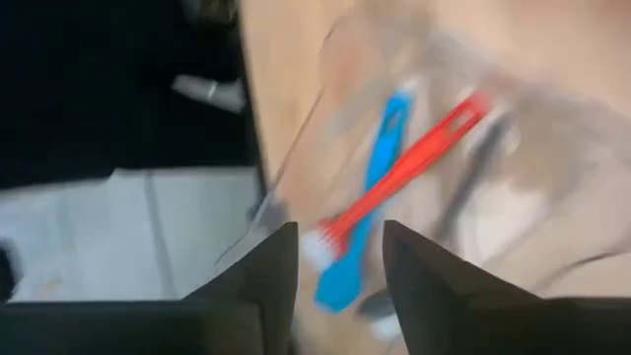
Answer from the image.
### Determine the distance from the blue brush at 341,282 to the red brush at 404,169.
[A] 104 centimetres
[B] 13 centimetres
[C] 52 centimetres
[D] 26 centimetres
[B]

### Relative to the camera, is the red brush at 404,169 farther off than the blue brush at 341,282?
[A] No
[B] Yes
[A]

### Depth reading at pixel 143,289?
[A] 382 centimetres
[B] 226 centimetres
[B]

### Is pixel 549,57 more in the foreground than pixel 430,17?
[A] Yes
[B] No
[A]

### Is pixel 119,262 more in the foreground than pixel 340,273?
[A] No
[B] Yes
[A]

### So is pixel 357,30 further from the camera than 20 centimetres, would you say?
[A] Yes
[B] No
[A]

